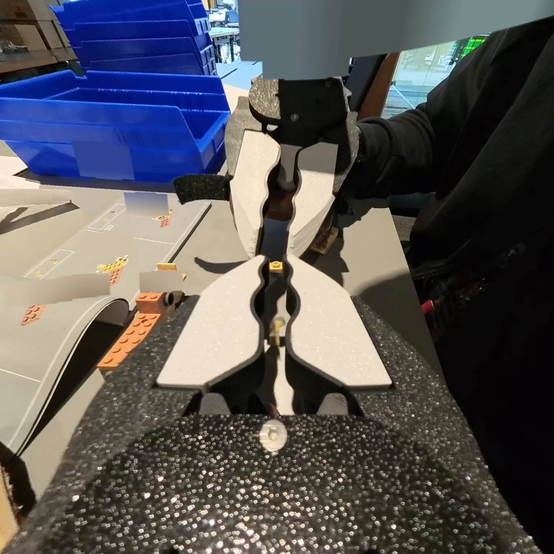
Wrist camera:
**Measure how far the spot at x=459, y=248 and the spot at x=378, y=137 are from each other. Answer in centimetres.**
About 16.1 cm

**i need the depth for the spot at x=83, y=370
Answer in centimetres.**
About 17.2 cm

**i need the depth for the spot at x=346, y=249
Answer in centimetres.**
About 27.0 cm

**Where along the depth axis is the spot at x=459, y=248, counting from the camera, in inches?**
About 10.4 in

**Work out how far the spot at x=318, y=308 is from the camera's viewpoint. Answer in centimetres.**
About 8.9 cm

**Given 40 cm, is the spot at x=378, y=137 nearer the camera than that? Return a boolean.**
True

